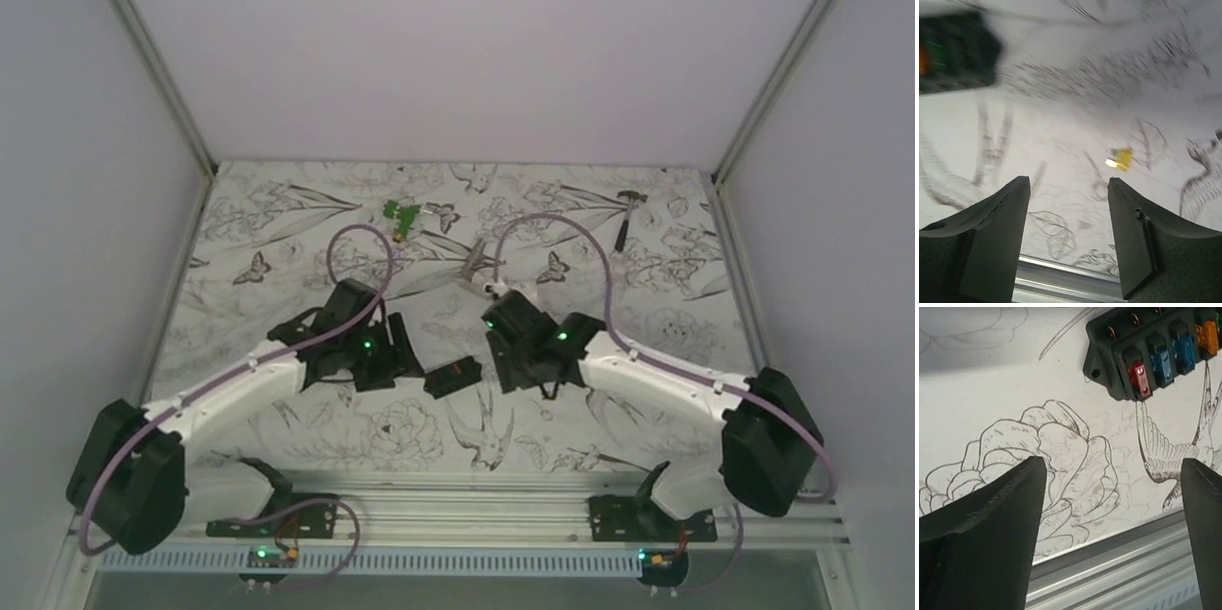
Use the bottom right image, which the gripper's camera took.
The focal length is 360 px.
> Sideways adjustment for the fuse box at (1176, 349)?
right 1.6 inches
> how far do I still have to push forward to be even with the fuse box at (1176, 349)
about 3.0 inches
